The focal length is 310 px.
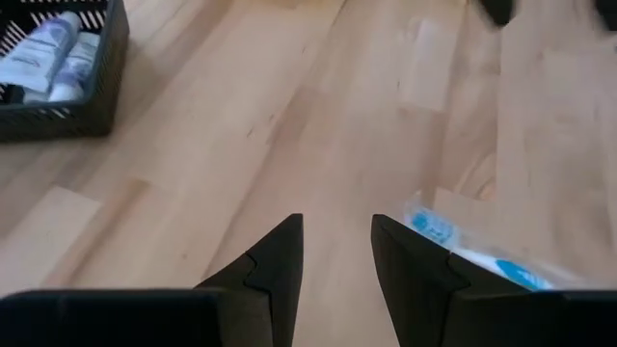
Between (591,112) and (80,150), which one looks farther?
(591,112)

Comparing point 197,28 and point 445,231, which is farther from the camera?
point 197,28

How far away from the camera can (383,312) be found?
0.664 feet

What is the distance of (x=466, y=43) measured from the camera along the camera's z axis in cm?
34.2

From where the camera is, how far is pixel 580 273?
0.738ft

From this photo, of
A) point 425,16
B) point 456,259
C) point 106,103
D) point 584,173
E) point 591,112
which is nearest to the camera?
point 456,259

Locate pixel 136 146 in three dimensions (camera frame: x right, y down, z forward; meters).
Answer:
(-0.140, -0.025, 0.249)

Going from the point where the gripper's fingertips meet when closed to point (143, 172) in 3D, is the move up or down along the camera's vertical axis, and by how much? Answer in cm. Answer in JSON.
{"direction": "up", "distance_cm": 2.3}

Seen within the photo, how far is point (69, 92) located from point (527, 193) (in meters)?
0.377

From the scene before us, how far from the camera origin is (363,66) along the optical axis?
1.024ft

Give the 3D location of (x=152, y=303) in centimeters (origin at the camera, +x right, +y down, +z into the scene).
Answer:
(-1.8, 1.4, 3.5)

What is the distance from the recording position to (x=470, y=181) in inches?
10.08

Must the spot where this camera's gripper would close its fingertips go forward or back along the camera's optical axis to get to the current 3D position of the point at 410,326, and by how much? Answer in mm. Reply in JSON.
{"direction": "back", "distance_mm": 33}

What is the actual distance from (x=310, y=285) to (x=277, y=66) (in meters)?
0.205

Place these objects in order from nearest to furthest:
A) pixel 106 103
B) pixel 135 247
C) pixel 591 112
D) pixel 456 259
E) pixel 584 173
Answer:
1. pixel 456 259
2. pixel 135 247
3. pixel 106 103
4. pixel 584 173
5. pixel 591 112

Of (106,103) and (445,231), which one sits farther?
(106,103)

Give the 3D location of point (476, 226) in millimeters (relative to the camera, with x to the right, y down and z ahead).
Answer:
(126, 38, 237)

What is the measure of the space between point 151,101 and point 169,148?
5.5cm

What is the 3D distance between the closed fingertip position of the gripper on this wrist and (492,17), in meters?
0.113

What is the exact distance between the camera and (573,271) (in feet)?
0.739

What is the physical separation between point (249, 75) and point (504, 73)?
0.862ft

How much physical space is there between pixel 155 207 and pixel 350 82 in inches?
7.98

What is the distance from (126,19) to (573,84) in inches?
17.85

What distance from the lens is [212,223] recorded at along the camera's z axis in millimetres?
223

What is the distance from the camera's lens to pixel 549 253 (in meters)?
0.231

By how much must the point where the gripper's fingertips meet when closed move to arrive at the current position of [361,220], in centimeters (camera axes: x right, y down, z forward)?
(2.7, 1.3, 12.3)

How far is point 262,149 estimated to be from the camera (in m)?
0.256
